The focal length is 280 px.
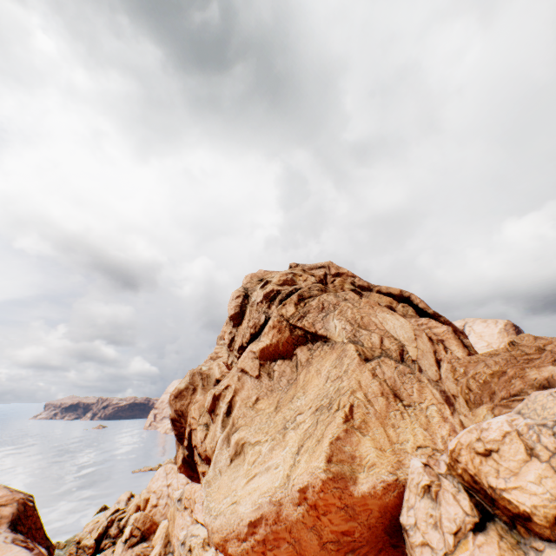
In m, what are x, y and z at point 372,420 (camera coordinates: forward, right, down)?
(17.75, 6.02, 9.07)

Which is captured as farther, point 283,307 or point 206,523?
point 283,307

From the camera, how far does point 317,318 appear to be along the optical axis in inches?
1019

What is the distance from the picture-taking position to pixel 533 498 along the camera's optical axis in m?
11.1

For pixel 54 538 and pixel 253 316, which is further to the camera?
pixel 54 538

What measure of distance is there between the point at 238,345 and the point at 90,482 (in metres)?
79.2

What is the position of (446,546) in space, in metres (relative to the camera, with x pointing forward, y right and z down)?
(12.23, 7.39, 11.83)

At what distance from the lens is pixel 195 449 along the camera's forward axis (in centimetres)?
2505

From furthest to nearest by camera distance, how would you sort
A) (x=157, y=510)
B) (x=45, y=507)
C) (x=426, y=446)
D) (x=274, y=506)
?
(x=45, y=507)
(x=157, y=510)
(x=426, y=446)
(x=274, y=506)

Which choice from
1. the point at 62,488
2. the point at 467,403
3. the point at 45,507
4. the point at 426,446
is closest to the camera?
the point at 426,446

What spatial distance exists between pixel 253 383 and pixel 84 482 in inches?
3256

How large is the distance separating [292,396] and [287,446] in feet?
13.5

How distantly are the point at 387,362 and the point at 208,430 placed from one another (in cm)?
1613

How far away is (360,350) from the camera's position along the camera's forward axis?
22359mm

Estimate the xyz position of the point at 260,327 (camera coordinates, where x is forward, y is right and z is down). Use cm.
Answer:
(2659, -170, 478)

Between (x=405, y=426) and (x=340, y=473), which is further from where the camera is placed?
(x=405, y=426)

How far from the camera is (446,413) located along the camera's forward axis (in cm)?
1895

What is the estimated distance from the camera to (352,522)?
14.8m

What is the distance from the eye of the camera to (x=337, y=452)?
16.0 meters

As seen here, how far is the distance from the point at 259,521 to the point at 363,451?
678 centimetres

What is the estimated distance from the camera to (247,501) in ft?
50.2

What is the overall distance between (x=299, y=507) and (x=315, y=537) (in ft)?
5.66

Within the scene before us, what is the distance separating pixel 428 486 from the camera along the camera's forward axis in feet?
46.1
